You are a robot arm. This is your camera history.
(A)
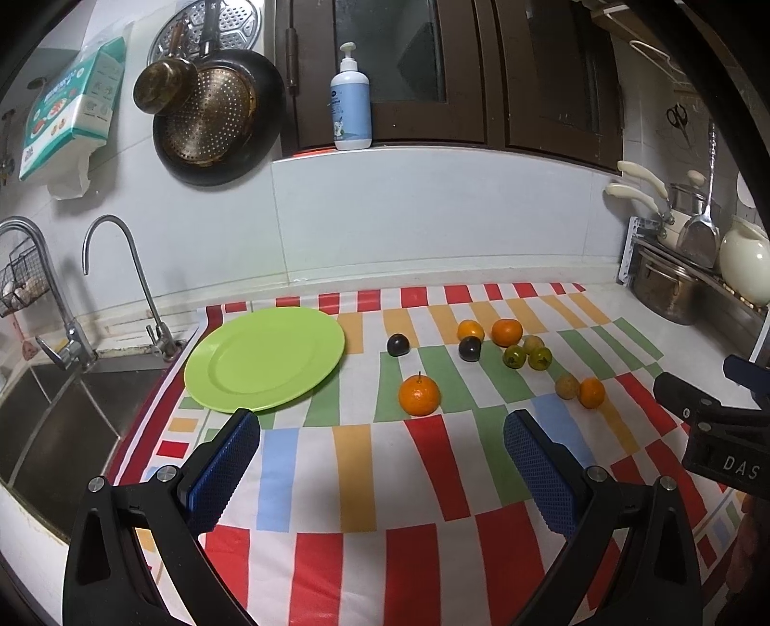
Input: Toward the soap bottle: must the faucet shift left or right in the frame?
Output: Right.
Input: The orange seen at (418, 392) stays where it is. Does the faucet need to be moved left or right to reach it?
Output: Right.
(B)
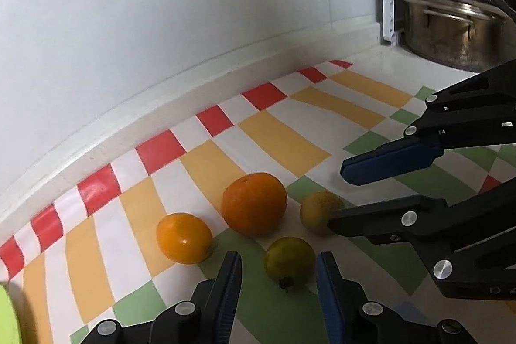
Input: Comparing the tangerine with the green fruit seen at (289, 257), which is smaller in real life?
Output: The green fruit.
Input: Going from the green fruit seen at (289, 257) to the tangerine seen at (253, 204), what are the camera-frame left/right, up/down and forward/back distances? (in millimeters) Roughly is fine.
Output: Left: 20 mm, then up: 26 mm, then forward: 23 mm.
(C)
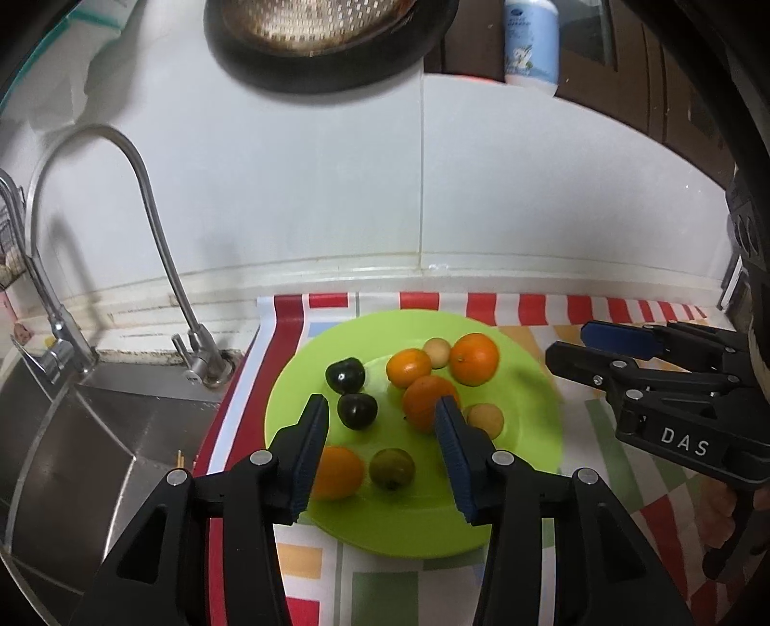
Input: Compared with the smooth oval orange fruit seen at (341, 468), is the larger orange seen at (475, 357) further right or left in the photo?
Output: Right.
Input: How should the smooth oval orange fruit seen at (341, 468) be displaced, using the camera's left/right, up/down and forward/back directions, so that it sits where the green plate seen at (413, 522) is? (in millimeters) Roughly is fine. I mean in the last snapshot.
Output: Right: 40 mm, then down: 34 mm, then back: 6 mm.
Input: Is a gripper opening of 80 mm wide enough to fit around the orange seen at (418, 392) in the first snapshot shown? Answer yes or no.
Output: Yes.
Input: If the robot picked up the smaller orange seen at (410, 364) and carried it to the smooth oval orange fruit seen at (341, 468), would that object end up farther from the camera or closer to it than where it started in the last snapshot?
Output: Closer.
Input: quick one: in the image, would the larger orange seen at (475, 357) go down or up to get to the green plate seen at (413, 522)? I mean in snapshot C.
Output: Down.
